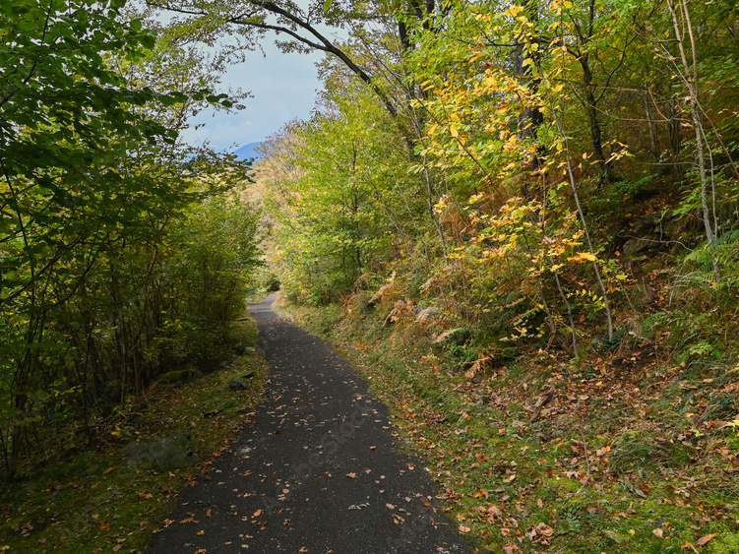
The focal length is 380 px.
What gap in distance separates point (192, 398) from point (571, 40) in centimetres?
1040

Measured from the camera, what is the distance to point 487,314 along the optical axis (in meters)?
7.75

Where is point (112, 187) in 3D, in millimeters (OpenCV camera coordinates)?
(-2643, -920, 3907)

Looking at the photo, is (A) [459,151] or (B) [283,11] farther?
(B) [283,11]

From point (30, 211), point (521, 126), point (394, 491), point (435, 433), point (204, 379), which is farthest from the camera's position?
point (204, 379)

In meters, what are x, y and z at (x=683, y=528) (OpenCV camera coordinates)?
(2.49, 2.00, 3.06)

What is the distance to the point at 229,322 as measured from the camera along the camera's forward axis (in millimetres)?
13033

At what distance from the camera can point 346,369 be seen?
10252 mm

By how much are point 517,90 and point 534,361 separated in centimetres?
422

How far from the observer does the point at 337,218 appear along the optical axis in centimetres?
1468

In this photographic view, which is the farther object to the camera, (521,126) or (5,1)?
(521,126)

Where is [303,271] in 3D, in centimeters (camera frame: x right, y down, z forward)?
(-350, -31, 2020)

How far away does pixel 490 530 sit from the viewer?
12.0ft

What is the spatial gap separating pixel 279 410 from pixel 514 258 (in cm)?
534

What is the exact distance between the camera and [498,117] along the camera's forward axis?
18.9ft

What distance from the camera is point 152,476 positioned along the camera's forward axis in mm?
4957

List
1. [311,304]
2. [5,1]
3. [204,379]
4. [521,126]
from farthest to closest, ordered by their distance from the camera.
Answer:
[311,304] > [204,379] > [521,126] > [5,1]

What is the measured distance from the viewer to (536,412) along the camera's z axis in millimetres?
5268

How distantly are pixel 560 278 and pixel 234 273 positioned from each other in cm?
825

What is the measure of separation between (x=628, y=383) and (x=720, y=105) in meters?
4.79

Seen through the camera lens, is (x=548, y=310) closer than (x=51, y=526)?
No

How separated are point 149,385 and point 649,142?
39.0 feet

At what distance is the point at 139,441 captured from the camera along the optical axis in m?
5.85
